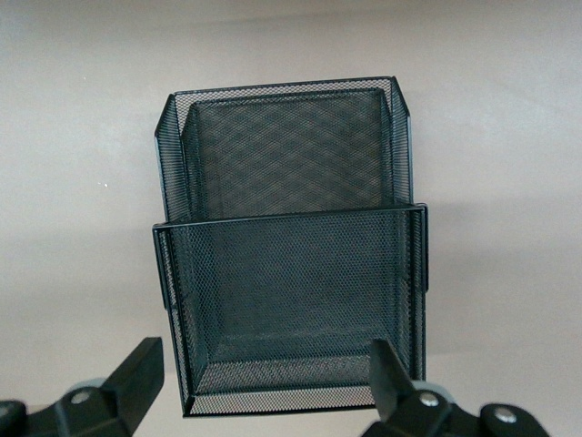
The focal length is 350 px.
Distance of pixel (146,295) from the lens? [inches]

19.4 inches

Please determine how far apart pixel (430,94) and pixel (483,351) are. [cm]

36.4 centimeters

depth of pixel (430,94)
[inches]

17.5 inches

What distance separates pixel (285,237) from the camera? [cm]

47.3 centimeters

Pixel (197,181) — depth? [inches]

17.8 inches

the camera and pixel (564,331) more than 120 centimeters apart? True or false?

false

